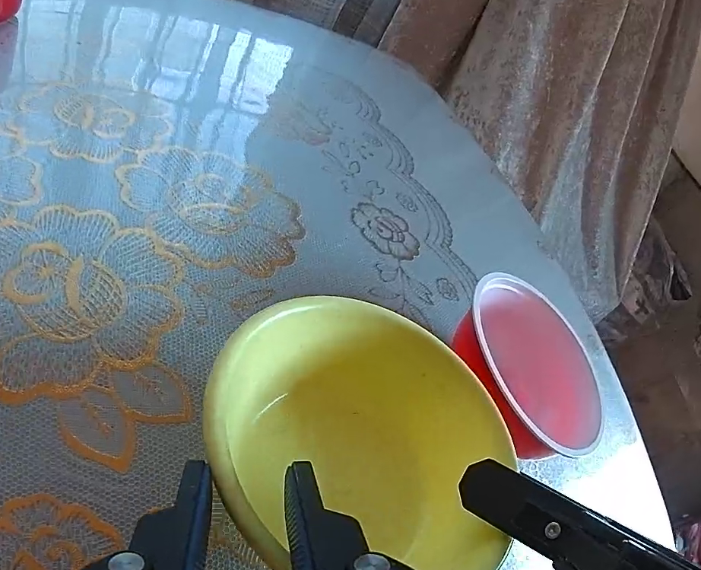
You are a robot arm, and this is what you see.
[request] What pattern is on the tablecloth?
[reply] It has a floral pattern with flowers outlined in gold-orange.
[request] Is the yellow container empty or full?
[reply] It is empty.
[request] which one closer to camera, the yellow bowl near (356,429) or point (244,231)? Tell me briefly.
[reply] It looks like the yellow bowl near (356,429) is nearer.
[request] Can you tell if point (26,243) is closer to the camera than the spot near (539,383)? True or false?
[reply] true
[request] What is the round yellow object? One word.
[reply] Bowl
